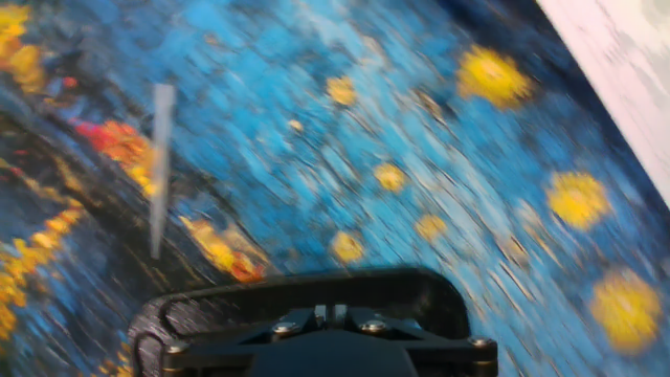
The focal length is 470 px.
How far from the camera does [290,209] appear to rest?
40.7 centimetres

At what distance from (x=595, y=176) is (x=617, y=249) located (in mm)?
66

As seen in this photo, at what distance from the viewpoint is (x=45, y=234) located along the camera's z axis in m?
0.42

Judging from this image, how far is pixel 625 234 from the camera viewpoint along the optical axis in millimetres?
399

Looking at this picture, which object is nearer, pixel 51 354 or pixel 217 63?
pixel 217 63

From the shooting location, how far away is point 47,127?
40.4 cm

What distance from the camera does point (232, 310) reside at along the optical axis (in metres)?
0.41

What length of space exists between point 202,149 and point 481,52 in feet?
0.80

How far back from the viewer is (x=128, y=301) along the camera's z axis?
1.382 ft

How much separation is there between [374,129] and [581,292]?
22.5 cm

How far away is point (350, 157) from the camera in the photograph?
0.40m

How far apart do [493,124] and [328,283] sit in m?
0.19

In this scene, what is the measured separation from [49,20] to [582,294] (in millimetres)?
503

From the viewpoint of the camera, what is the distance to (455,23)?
0.38 meters

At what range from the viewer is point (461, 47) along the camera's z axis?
0.38 m

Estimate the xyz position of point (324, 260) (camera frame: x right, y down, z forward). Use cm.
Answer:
(-1.2, 6.6, 40.9)

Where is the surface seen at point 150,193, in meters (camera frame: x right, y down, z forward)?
(-0.162, 0.007, 0.408)

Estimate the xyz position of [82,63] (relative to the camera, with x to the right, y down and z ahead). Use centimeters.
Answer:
(-21.3, -10.1, 39.6)

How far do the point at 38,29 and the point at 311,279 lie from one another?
30.8cm
